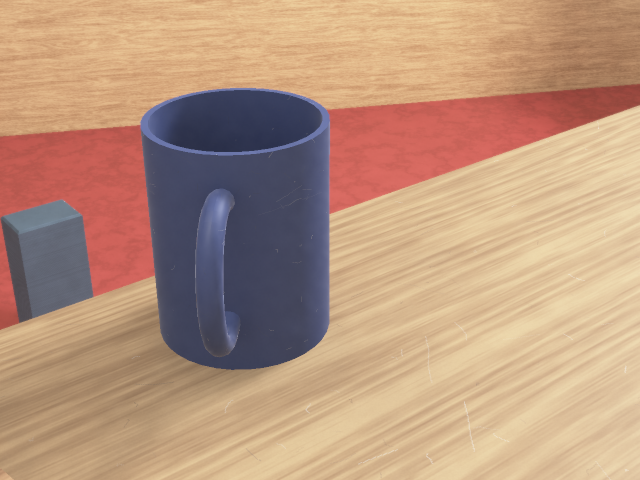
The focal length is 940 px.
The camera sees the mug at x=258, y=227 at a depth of 361 mm.
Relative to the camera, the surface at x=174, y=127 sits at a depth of 403 mm.
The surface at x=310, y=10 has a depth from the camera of 2730 mm.
